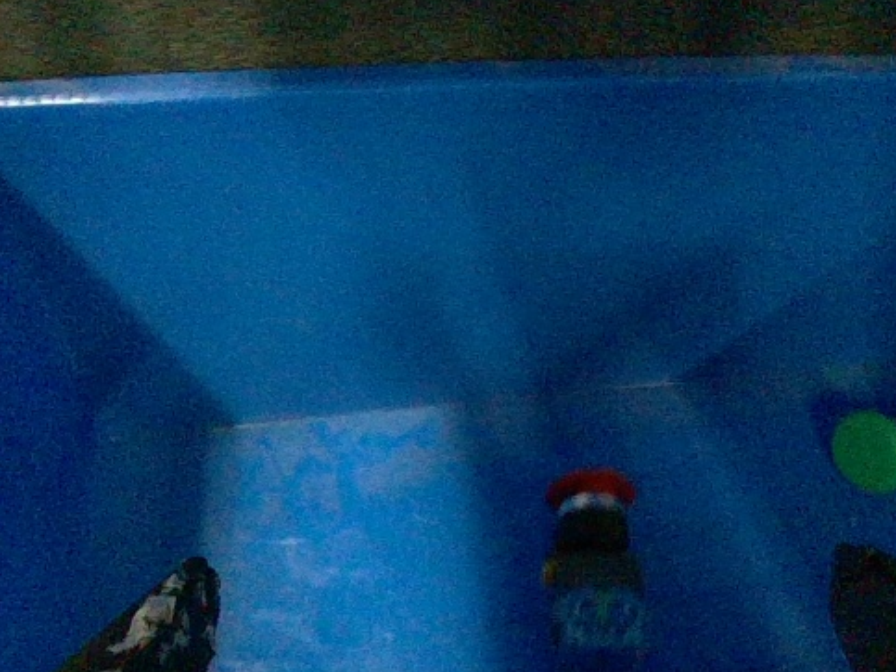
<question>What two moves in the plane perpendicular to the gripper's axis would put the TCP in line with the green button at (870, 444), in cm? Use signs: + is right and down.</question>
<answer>(17.4, 11.3)</answer>
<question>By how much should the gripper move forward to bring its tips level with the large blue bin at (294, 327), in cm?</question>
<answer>21.8</answer>
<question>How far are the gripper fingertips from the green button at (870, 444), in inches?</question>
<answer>11.4</answer>
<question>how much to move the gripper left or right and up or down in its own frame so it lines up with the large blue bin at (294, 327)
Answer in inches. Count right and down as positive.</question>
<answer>(-3.1, 2.5)</answer>
